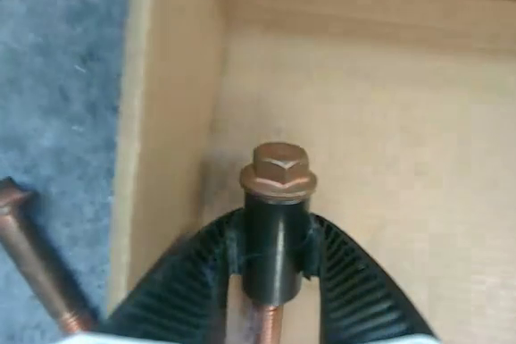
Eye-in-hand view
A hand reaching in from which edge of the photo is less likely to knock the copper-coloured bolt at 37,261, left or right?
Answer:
right
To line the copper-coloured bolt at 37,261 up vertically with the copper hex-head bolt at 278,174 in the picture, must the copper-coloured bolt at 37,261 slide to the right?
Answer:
yes
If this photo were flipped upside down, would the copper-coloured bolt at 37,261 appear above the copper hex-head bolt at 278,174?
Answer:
yes
